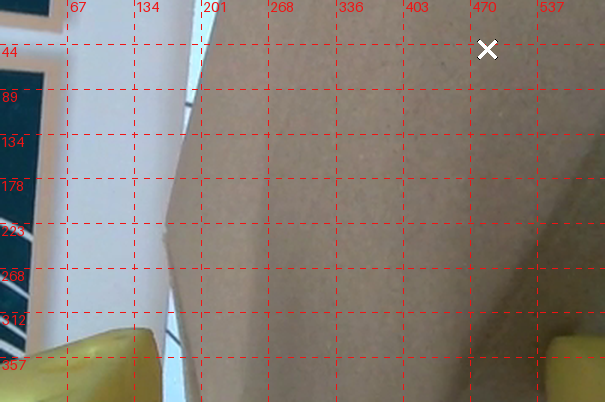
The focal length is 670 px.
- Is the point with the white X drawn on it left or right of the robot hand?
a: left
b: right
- b
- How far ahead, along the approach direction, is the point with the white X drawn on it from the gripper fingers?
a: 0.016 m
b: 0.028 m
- b
